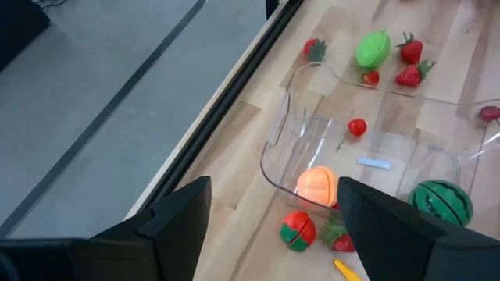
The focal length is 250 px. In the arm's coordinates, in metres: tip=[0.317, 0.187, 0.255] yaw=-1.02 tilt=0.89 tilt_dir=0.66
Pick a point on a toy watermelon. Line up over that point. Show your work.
Toy watermelon: at (438, 197)
Spot straight below the gripper: (287, 257)
Gap right in the picture ≈ 0.169 m
Gap up in the picture ≈ 0.050 m
Picture right, in the arm's axes = (cos(yaw), sin(yaw)) = (cos(-1.02), sin(-1.02)) = (0.523, -0.852)
Picture up, in the arm's axes = (-sin(yaw), cos(yaw)) = (0.852, 0.523)
Move = gap right * picture right + gap up * picture up = 0.169 * (0.523, -0.852) + 0.050 * (0.852, 0.523) = (0.131, -0.118) m
Goal = tip + move = (0.317, 0.187) + (0.131, -0.118) = (0.448, 0.069) m
Length of the move = sqrt(0.131^2 + (-0.118)^2) = 0.176 m
Already lined up (within 0.02 m)? 0.176 >= 0.02, so no
